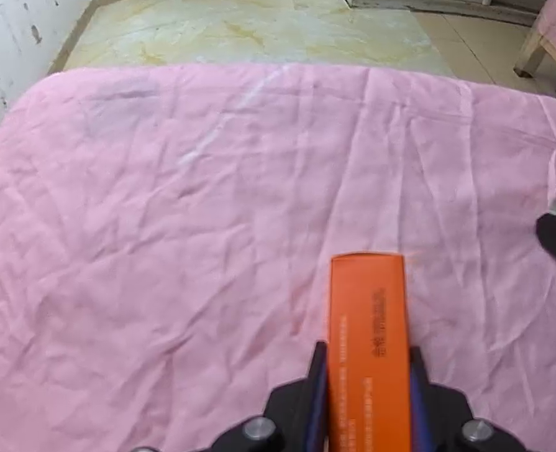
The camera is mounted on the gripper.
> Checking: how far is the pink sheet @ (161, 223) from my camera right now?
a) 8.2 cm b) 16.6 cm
b)
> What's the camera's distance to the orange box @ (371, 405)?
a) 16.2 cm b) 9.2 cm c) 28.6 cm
b)
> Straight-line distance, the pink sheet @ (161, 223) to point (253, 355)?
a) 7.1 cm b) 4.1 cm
a)
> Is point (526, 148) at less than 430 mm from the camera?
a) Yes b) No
a)
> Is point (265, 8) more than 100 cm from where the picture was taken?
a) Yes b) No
a)
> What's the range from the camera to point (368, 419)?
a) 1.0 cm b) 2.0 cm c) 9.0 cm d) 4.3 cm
c)
